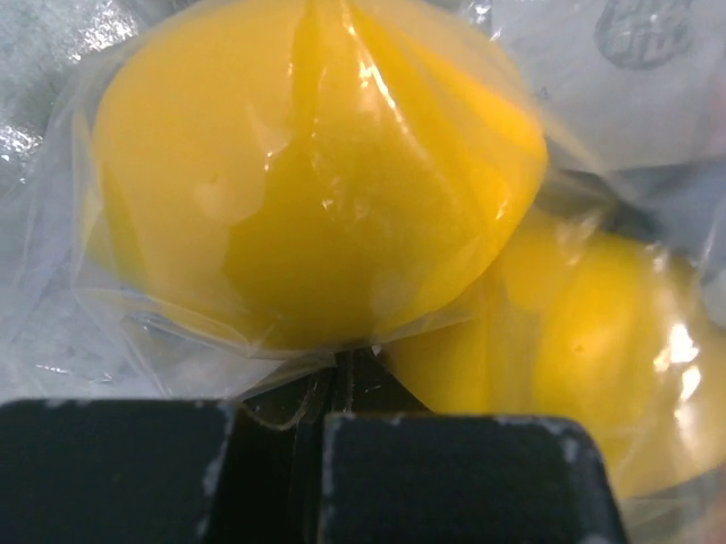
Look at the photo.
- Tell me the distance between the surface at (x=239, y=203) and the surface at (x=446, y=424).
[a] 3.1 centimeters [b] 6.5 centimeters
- b
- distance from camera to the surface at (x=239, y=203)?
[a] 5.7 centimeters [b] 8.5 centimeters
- b
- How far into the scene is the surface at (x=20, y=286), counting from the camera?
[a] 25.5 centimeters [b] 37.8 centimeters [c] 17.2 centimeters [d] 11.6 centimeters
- d
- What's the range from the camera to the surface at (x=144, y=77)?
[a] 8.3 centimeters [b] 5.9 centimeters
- a
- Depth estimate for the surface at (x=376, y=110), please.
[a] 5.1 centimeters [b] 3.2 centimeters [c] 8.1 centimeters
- c
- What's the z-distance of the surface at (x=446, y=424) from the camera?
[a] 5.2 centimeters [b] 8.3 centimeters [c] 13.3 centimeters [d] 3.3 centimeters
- d
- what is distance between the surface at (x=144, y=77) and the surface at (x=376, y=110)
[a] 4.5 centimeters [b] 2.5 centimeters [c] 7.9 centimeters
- a
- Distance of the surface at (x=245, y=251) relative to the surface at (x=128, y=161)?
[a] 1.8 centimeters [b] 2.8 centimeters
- b
